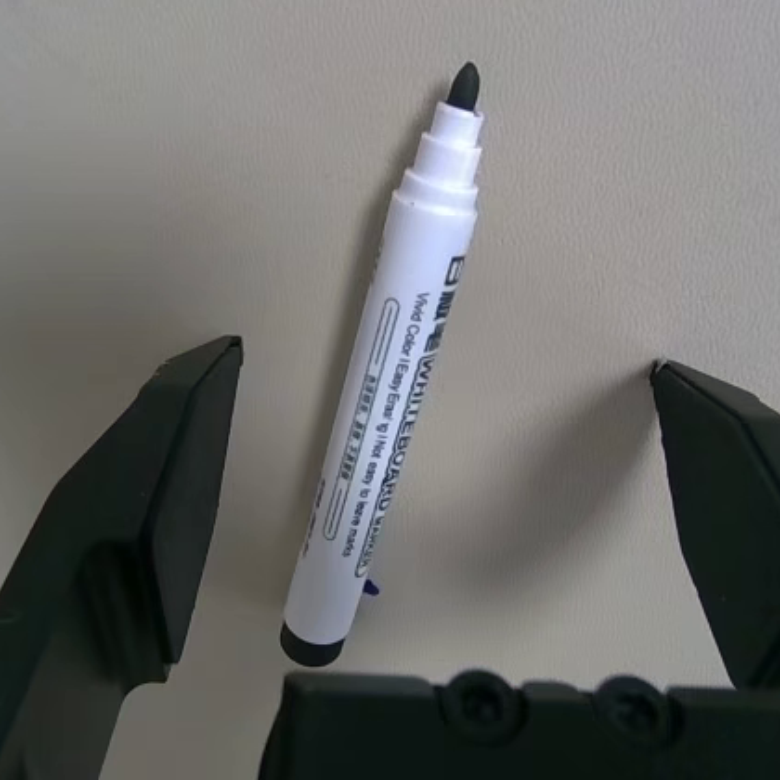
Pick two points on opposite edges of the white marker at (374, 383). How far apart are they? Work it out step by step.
Physical size ≈ 1.4 cm
Edge pixels: (346, 376), (423, 396)
Apparent size = √((423 − 346)² + (396 − 376)²) = 80 px
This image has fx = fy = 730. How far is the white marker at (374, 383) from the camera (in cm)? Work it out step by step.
Depth = focal length × physical size / apparent size = 730 × 1.4 / 80 = 12.8 cm
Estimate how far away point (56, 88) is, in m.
0.121
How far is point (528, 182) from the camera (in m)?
0.119
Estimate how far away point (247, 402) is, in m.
0.141
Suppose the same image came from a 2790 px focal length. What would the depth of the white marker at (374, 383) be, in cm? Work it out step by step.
Depth = focal length × physical size / apparent size = 2790 × 1.4 / 80 = 48.8 cm
